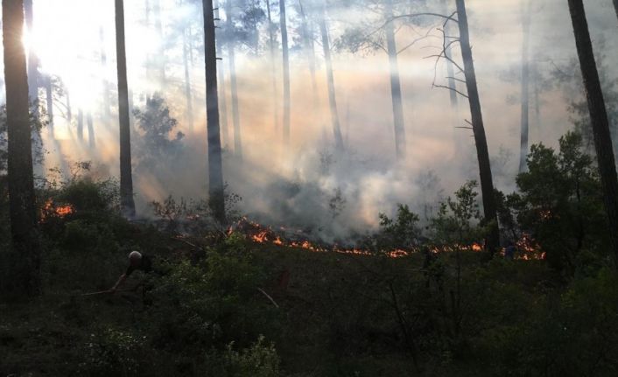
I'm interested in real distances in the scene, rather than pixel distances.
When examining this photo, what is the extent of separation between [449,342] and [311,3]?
39.2m

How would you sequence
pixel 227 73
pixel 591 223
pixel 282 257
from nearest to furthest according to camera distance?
1. pixel 591 223
2. pixel 282 257
3. pixel 227 73

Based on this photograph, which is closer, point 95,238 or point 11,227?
point 11,227

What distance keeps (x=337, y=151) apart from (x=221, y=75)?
25611mm

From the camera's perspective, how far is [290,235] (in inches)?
633

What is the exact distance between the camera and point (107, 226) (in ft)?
38.6

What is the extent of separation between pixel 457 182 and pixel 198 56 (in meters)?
40.0

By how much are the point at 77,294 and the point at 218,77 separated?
150 feet

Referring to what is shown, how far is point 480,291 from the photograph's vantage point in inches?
287

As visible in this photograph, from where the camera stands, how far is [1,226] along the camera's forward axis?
978 cm

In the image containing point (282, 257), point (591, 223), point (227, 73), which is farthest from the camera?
point (227, 73)

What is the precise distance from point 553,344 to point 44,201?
37.6 feet

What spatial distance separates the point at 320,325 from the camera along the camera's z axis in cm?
852

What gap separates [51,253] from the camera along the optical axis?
9797mm

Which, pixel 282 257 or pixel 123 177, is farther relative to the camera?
pixel 123 177

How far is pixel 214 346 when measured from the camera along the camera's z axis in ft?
23.4

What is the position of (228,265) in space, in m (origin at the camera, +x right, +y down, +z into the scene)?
(-1.29, 1.24, 7.87)

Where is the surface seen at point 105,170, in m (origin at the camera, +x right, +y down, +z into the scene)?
(-10.50, -0.95, 25.19)

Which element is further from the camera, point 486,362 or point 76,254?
point 76,254

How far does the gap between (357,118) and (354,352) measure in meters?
38.0

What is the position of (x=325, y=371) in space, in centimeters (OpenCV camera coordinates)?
(22, 245, 653)

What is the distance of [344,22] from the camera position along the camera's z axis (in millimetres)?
37500

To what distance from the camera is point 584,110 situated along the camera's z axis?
31781 mm
